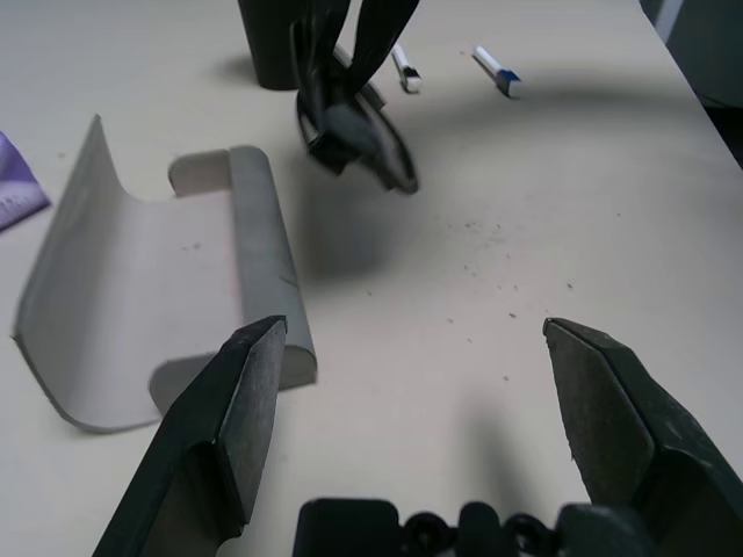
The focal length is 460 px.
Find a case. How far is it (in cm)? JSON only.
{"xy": [152, 291], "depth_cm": 21.2}
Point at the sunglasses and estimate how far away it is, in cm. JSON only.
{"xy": [354, 128], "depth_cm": 15.4}
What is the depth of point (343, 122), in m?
0.15
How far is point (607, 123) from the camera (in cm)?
32.3
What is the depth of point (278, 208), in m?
0.22
